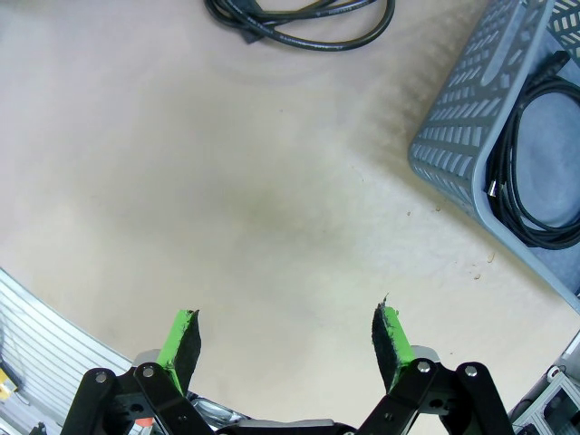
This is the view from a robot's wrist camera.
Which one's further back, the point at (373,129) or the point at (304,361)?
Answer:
the point at (304,361)
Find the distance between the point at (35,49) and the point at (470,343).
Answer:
approximately 534 millimetres
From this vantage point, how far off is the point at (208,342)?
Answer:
approximately 296 millimetres
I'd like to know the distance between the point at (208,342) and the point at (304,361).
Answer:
approximately 94 millimetres
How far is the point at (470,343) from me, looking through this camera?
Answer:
approximately 291 millimetres
